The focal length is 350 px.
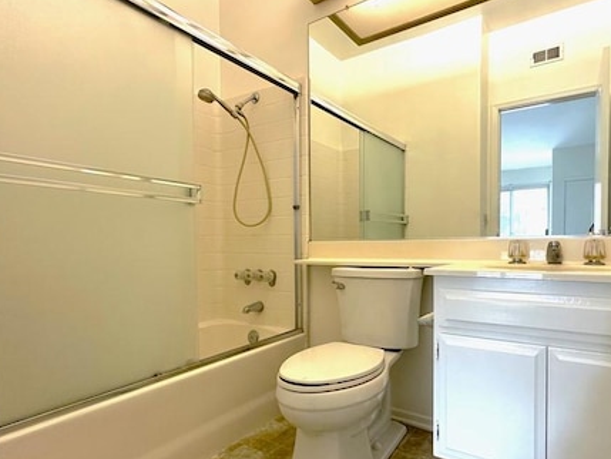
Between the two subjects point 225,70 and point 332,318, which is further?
point 225,70

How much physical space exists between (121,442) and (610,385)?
1.52 metres

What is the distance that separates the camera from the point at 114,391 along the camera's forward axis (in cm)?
132

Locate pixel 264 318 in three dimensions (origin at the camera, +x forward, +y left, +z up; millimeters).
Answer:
(2223, 236, -566)

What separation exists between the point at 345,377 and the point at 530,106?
1.37m

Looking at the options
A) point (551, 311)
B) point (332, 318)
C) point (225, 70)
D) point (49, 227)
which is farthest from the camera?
point (225, 70)

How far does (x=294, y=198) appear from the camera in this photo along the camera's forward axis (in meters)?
2.14

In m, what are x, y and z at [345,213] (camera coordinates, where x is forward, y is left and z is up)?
(2.05, -0.25, 0.09)

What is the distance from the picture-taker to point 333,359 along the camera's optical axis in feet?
4.27

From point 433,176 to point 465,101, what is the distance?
37 cm

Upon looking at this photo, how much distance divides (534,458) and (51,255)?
1.65 m

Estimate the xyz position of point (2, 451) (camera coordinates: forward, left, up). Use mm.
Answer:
(1021, 805, -604)

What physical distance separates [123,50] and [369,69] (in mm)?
1175

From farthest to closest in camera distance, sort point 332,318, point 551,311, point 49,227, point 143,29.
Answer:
point 332,318, point 143,29, point 49,227, point 551,311

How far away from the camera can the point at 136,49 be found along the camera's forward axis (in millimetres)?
1589

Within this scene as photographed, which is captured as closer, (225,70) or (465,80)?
(465,80)

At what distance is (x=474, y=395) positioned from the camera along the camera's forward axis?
101 centimetres

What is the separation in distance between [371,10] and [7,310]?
2017mm

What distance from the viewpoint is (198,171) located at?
2.31 meters

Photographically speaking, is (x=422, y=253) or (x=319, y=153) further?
(x=319, y=153)

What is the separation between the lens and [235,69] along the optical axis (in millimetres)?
2337

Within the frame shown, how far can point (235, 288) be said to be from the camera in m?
2.41

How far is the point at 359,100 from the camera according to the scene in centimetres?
202
